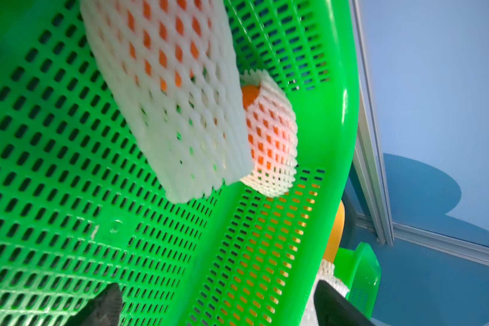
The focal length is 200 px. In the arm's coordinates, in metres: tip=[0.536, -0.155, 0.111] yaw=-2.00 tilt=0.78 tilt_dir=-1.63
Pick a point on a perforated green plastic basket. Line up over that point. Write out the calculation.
Perforated green plastic basket: at (58, 219)
Spot straight below the gripper: (141, 215)
Gap right in the picture ≈ -0.052 m
Gap up in the picture ≈ 0.013 m, ignoring height (the point only appears below the landing spot because of the viewpoint)
Picture right, in the arm's axes = (cos(yaw), sin(yaw)) = (cos(-2.00), sin(-2.00)) = (-0.416, -0.909)
Picture up, in the arm's axes = (-sin(yaw), cos(yaw)) = (0.909, -0.416)
Move = gap right × picture right + gap up × picture up = -0.052 × (-0.416, -0.909) + 0.013 × (0.909, -0.416) = (0.033, 0.042) m
Goal = tip + move = (0.536, -0.155) + (0.033, 0.042) = (0.569, -0.113) m
Distance to move = √(0.033² + 0.042²) = 0.053 m
Already lined up (within 0.02 m)? 0.053 ≥ 0.02, so no
